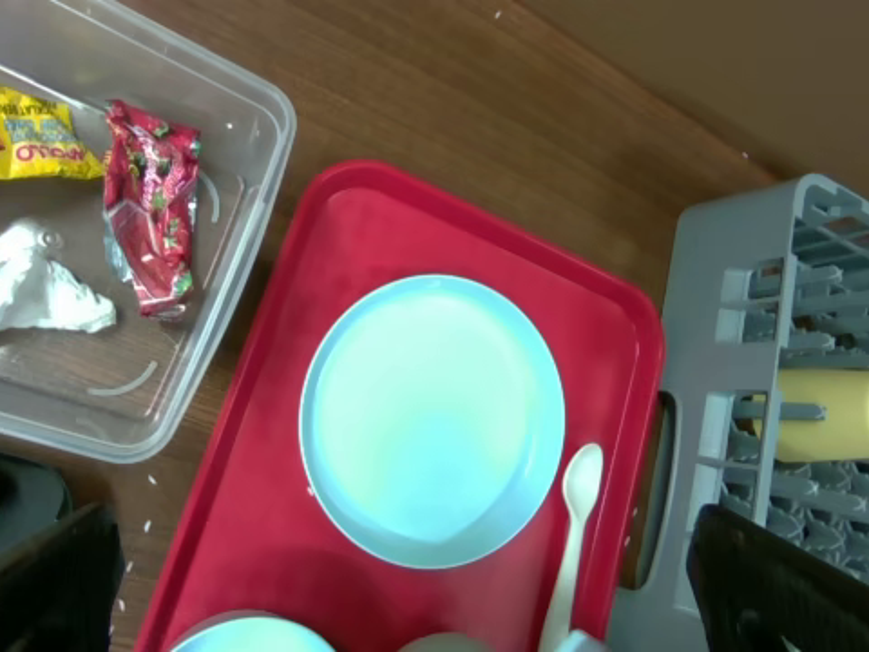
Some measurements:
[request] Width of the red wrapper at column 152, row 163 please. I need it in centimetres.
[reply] About 4.5 centimetres.
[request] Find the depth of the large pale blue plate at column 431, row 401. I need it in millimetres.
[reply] I'd estimate 394 millimetres.
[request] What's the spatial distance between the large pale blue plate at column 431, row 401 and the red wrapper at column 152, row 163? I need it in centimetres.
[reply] Best guess: 22.3 centimetres.
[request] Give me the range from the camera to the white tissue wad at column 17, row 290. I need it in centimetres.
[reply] Approximately 30.0 centimetres.
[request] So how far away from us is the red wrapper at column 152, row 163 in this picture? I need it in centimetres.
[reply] Depth: 33.0 centimetres.
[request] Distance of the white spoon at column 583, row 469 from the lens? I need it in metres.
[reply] Close to 0.424 metres.
